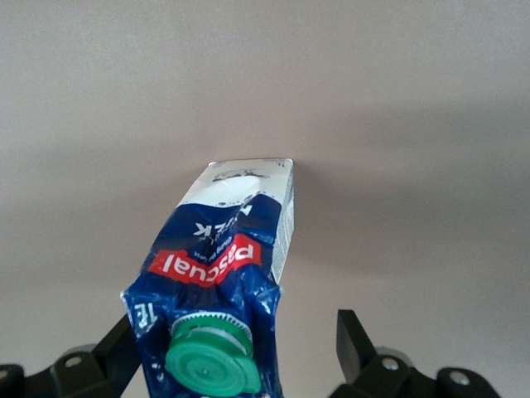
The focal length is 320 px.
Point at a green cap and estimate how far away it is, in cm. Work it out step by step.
Location: (209, 356)
Edge pixels: (166, 355), (252, 355)
Size in the image = 252 - 166 = 86 px
True size ≈ 3.0 cm
Depth = focal length · true size / size in the image = 320 · 3.0 / 86 = 11.2 cm
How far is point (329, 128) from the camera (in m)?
0.27
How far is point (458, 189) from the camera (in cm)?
27.9
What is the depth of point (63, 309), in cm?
36.7
